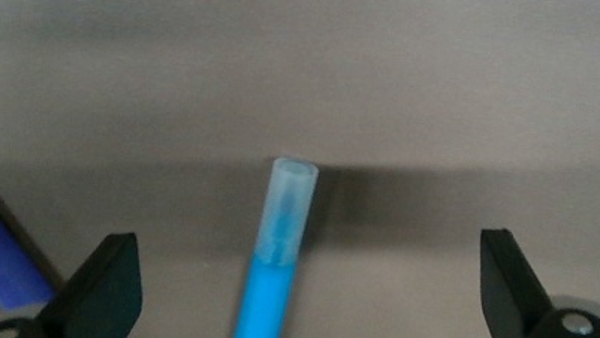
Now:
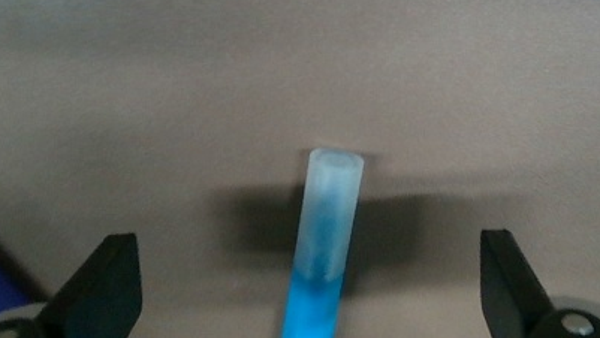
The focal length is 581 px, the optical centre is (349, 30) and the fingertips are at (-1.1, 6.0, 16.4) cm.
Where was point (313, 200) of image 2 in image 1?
[273, 199]
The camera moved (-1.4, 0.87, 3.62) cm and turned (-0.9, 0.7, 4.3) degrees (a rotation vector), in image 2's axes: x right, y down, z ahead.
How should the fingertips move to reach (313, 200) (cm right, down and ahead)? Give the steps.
Match in image 1: (273, 199)
Lens distortion: small
Without the rotation = (273, 199) rotated by (0.9, -0.7, -4.3) degrees = (279, 195)
Disparity in x = 279 − 313 = -34 px
Pixels from centre = 279 − 349 = -70 px
Depth = (focal length × move right − pixels from centre × move ahead) / disparity = (581 × (-1.4) − (-70) × 3.62) / (-34) = (-813.4 − (-253.4)) / (-34) = -560 / (-34) = 16.5 cm
Right of the camera = (x − centre x) × depth / focal length = (313 − 349) × 16.5 / 581 = -1.0 cm
Down from the camera = (y − centre y) × depth / focal length = (200 − 30) × 16.5 / 581 = 4.8 cm
Offset = (right, down, depth) − fingertips = (-1.0, 4.8, 16.5) − (-1.1, 6.0, 16.4) = (0.1, -1.2, 0.1) cm
Between the fingers? maybe
